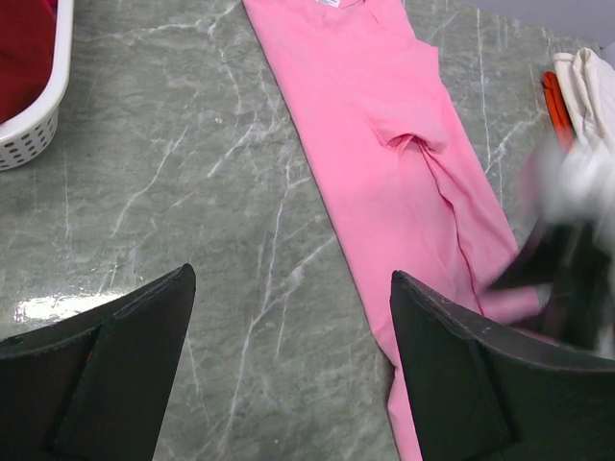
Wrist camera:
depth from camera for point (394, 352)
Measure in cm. It's about 38.1 cm away.
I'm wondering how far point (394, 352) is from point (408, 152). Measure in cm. About 24.4 cm, straight-line.
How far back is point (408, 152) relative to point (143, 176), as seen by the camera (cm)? 12.3 cm farther.
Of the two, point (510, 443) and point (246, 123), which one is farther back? Farther: point (246, 123)
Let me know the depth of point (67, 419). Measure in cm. 7.2 cm, roughly.
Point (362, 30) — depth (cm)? Roughly 50.5 cm from the viewpoint.
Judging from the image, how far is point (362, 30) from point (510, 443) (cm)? Straight line: 53.9 cm.
